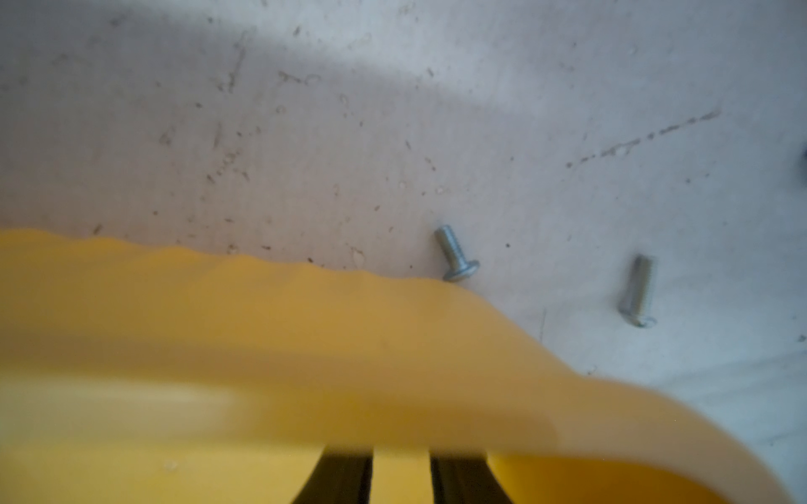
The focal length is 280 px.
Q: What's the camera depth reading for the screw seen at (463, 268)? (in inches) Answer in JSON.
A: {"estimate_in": 3.6}
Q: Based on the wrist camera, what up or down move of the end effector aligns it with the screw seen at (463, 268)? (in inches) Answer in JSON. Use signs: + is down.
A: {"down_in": -1.6}
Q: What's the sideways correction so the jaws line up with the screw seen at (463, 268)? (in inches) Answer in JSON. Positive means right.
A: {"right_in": 0.8}
